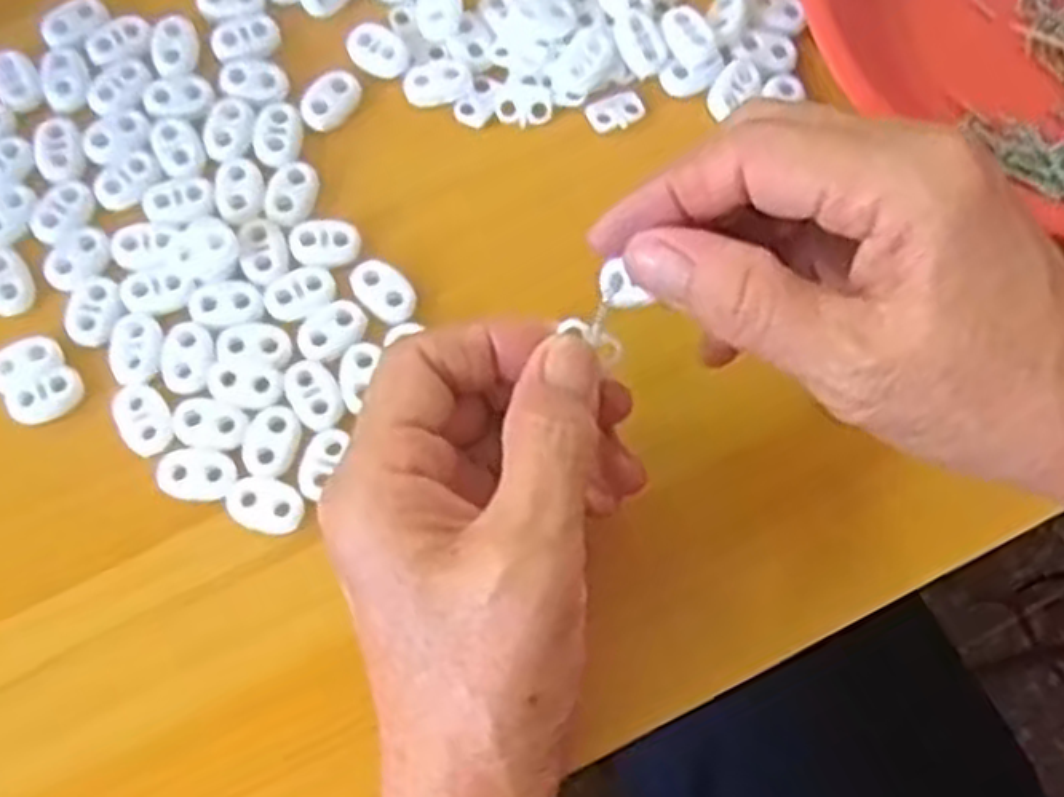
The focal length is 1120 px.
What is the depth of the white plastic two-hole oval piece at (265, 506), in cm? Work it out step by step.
Edge pixels: (224, 506), (306, 506)
Actual size ≈ 2.4 cm
Size in pixels = 306 - 224 = 82 px
Depth = focal length · actual size / size in pixels = 1120 · 2.4 / 82 = 32.8 cm
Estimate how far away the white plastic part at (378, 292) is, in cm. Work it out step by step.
Edge pixels: (355, 266), (412, 317)
Actual size ≈ 2.4 cm
Size in pixels = √((412 - 355)² + (317 - 266)²) = 76 px
Depth = focal length · actual size / size in pixels = 1120 · 2.4 / 76 = 35.4 cm
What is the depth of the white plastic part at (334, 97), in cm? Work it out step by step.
Edge pixels: (355, 76), (306, 125)
Actual size ≈ 2.3 cm
Size in pixels = √((355 - 306)² + (125 - 76)²) = 69 px
Depth = focal length · actual size / size in pixels = 1120 · 2.3 / 69 = 37.3 cm
